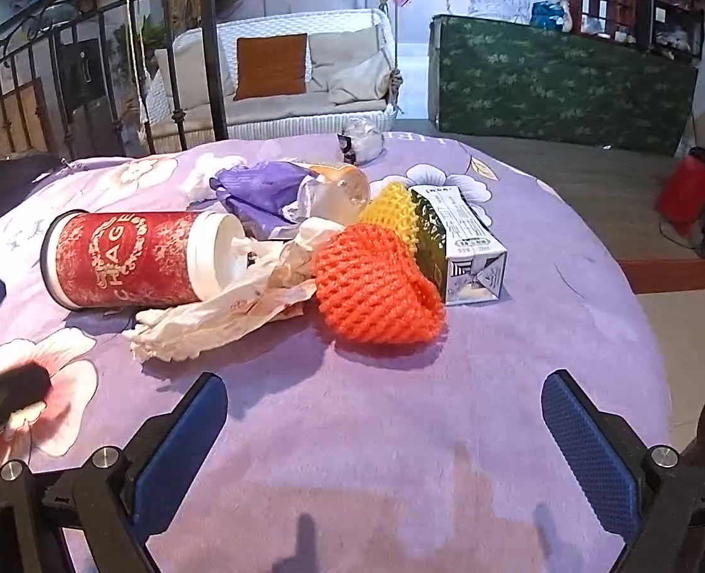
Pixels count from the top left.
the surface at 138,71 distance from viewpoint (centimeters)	87.6
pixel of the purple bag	257,194
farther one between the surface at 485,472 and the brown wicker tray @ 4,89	no brown wicker tray in this image
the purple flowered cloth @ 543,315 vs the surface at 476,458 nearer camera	surface at 476,458
